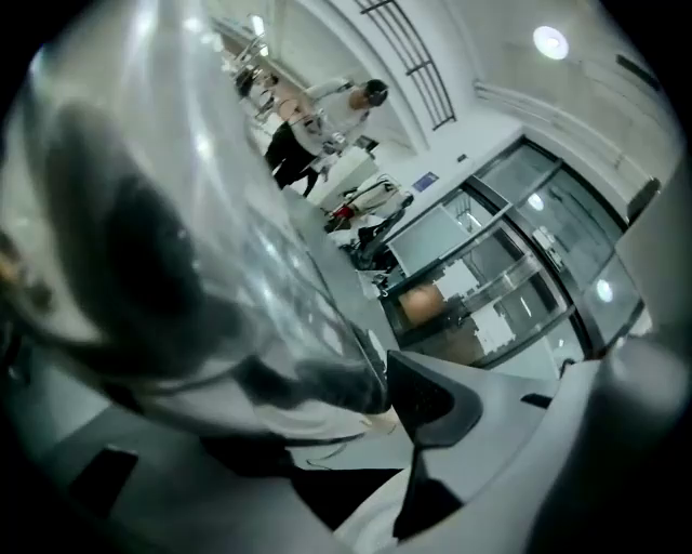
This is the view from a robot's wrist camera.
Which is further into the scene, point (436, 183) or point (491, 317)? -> Point (436, 183)
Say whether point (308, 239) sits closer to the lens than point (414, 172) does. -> Yes
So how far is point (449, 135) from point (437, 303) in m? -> 3.29 meters
